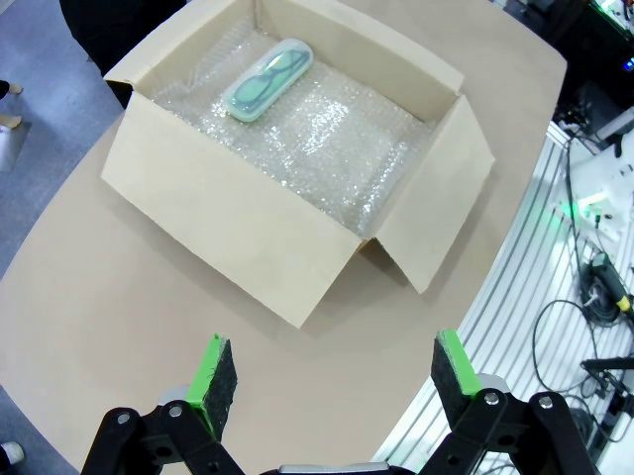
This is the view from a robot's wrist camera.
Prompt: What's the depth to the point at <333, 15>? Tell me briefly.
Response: Estimated at 17.7 in.

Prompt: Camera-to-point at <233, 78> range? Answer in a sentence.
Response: The depth is 20.0 in.

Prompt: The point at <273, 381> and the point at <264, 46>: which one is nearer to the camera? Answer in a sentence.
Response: The nearer one is the point at <273, 381>.

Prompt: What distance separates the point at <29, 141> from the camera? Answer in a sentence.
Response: It's 53.0 in away.

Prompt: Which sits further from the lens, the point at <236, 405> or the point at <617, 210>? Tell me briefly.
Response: The point at <617, 210>, by depth.

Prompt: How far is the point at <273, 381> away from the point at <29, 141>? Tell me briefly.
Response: Close to 71.2 in.

